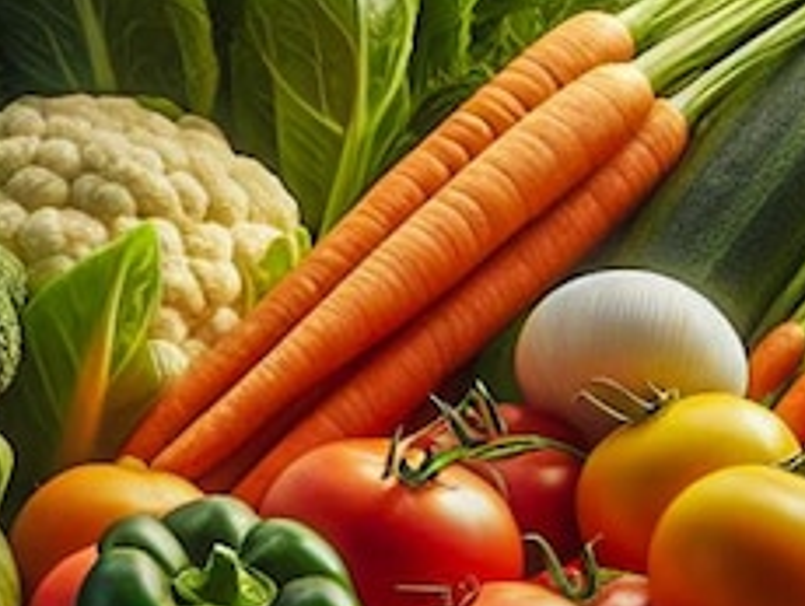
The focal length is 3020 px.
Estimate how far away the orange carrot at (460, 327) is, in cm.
140.0
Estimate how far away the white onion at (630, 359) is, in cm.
123.5
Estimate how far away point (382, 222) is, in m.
1.425
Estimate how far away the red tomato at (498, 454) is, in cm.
119.6
